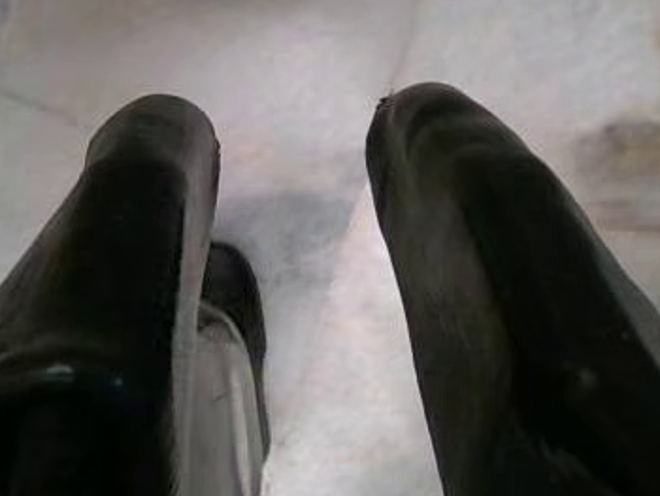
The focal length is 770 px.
which is deeper the point at <427, 385> or the point at <461, 53> -> The point at <461, 53>
Give me the depth of the point at <313, 321>. (in cm) Round it. Spell it out. -> Sixty-six centimetres
Where along the depth axis is the point at <285, 380>, counting from the camera? (in cm) Round it. Spell it out. -> Sixty-seven centimetres
how far away is the point at <412, 36> from the camera in this shot
(in cm) Round it. Spell it out. -> Sixty-four centimetres
